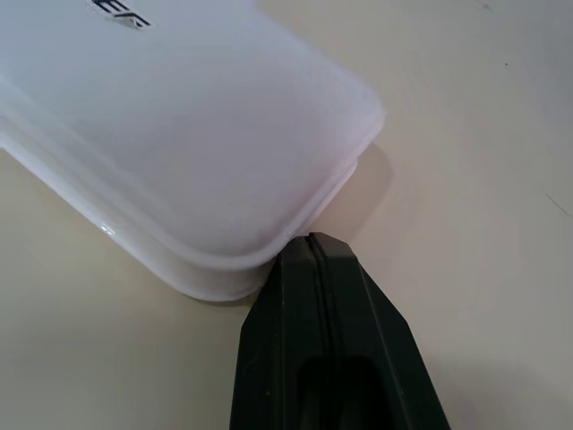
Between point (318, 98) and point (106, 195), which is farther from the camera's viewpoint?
point (318, 98)

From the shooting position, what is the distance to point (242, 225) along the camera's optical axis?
0.078 metres

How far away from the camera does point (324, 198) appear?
0.093 m

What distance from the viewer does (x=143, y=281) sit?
0.089 m

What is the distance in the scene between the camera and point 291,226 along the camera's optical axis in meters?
0.083

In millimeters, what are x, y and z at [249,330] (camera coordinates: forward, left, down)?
(65, 6, 21)

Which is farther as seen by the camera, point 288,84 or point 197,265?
point 288,84

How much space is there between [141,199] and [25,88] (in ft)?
0.135

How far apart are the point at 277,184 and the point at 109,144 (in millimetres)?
39

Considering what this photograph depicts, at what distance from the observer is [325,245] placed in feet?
0.256

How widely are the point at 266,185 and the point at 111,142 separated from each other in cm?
3.6

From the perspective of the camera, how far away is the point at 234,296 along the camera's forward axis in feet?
0.268

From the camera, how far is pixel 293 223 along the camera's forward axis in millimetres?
83

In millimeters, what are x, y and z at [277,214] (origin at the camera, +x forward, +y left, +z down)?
(82, 1, 0)

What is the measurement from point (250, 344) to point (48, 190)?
71 mm

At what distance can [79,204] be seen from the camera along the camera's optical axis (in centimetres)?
8.7

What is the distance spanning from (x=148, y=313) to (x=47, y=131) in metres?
0.048

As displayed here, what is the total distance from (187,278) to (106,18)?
0.080 metres

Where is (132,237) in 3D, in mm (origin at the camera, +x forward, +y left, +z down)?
(80, 34, 5)

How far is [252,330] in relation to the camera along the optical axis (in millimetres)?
64

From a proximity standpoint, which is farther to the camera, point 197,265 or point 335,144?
point 335,144
